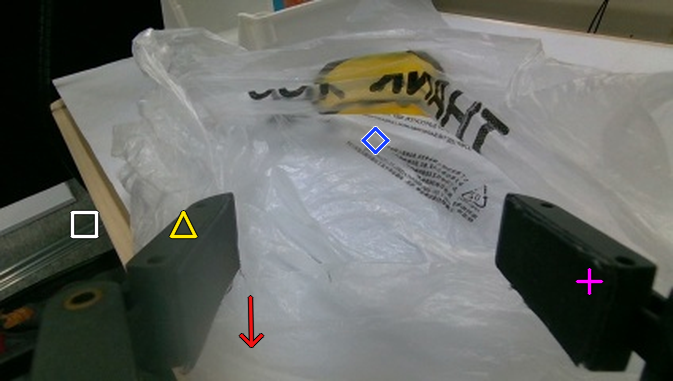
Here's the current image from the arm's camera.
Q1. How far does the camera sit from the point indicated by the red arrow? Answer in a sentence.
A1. I'd say 16.0 centimetres.

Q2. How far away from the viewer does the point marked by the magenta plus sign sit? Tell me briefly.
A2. Roughly 6.9 centimetres.

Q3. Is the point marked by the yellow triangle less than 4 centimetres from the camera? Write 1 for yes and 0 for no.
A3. 0

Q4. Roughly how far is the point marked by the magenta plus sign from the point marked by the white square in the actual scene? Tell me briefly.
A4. Close to 155.9 centimetres.

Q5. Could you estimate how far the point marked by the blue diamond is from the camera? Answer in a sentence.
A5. That's 24.4 centimetres.

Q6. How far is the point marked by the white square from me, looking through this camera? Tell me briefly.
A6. 127.4 centimetres or so.

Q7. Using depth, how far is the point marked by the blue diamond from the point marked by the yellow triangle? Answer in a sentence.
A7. It comes to 18.0 centimetres.

